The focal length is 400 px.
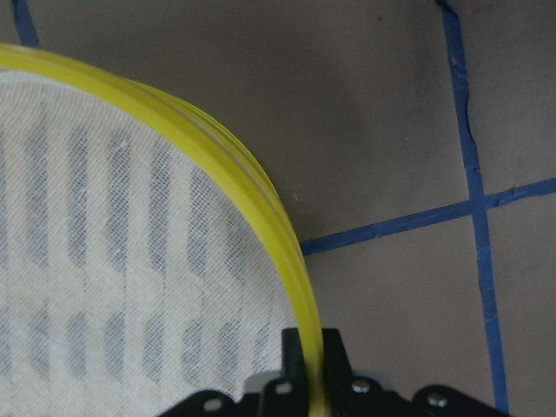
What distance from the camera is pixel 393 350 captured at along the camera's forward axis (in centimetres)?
28.4

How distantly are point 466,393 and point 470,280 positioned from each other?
0.088 meters

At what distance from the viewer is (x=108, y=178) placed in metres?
0.159

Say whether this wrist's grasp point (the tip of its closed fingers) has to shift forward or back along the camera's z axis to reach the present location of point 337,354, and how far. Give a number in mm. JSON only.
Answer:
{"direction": "back", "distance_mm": 25}

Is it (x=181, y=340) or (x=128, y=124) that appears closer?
(x=128, y=124)

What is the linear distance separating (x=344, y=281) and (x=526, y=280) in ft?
0.425

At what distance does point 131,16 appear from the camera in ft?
0.752

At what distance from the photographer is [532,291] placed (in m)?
0.283

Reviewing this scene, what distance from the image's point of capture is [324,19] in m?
0.237

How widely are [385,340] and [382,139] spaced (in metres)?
0.139

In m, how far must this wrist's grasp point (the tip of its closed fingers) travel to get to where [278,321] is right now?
0.017

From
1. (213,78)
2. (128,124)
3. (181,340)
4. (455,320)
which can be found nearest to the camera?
(128,124)

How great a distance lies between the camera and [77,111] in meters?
0.150

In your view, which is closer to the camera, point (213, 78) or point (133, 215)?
point (133, 215)

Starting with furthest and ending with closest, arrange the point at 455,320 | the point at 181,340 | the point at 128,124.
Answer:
the point at 455,320 → the point at 181,340 → the point at 128,124

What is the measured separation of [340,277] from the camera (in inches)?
10.63

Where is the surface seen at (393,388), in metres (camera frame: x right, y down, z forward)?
(0.032, 0.051, 0.115)

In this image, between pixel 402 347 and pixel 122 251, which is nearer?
pixel 122 251

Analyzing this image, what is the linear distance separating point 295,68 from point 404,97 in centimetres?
7.0

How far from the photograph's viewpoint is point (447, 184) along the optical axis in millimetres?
263

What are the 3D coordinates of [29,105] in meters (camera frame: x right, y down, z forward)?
(-0.093, -0.038, 0.149)

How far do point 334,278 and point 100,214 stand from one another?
15.9cm

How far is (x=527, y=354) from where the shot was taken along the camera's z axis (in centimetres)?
29.3

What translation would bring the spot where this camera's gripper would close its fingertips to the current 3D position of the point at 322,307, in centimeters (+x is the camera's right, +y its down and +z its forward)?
(1.7, 1.0, 11.3)

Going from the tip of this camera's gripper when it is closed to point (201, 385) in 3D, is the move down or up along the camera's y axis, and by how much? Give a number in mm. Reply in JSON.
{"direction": "down", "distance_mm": 19}

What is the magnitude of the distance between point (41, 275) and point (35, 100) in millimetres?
72

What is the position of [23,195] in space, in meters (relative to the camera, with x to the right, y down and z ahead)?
(-0.102, -0.005, 0.160)
